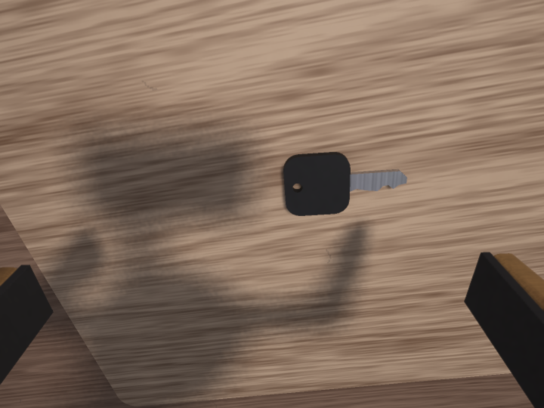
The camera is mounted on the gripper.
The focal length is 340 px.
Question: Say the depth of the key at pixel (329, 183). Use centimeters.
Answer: That's 13.5 centimeters.

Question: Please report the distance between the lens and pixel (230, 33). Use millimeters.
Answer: Maybe 114 millimeters.

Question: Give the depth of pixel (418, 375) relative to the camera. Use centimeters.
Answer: Roughly 19.4 centimeters.

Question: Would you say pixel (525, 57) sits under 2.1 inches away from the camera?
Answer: No

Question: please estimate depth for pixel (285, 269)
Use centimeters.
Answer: It's roughly 16.0 centimeters from the lens.

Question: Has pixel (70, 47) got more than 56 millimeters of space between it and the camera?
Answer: Yes

